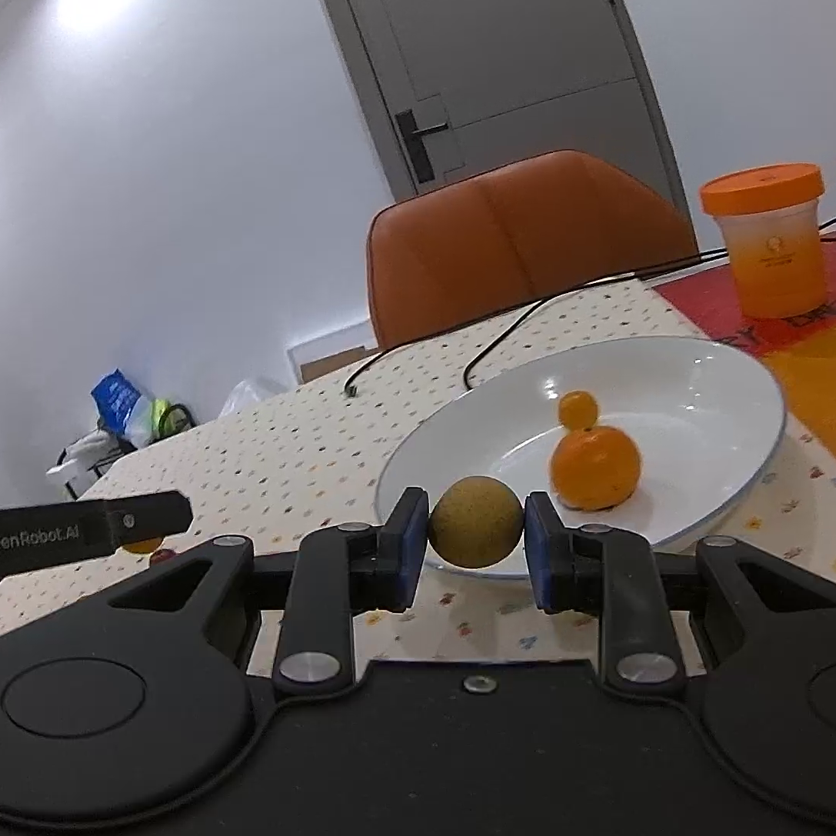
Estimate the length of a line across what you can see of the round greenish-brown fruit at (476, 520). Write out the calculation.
Actual span ≈ 2.2 cm
Endpoints: (473, 569), (479, 476)
Apparent span = √((479 - 473)² + (569 - 476)²) = 93 px
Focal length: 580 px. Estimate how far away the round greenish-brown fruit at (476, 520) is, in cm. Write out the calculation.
Distance from the camera = focal length × actual span / apparent span = 580 × 2.2 / 93 = 13.7 cm
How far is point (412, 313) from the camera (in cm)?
69.3
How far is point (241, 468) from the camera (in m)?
0.472
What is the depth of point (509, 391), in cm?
36.0
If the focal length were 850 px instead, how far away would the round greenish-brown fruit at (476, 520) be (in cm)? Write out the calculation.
Distance from the camera = focal length × actual span / apparent span = 850 × 2.2 / 93 = 20.1 cm
